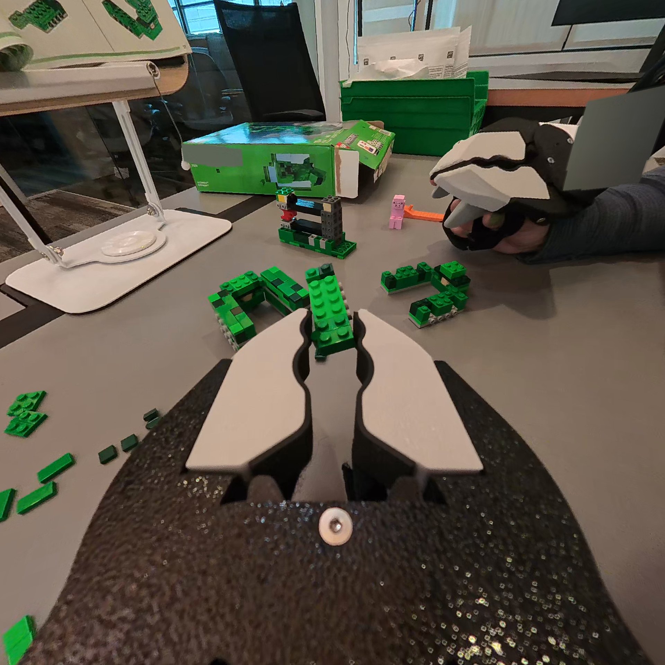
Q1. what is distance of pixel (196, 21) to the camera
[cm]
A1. 403.2 cm.

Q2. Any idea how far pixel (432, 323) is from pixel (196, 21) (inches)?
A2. 244.9 in.

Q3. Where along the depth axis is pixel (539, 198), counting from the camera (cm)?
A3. 20.9 cm.

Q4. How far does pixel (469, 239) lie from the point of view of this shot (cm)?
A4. 27.5 cm.

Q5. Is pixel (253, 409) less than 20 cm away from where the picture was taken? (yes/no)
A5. Yes.

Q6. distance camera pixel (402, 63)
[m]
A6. 0.547 m.

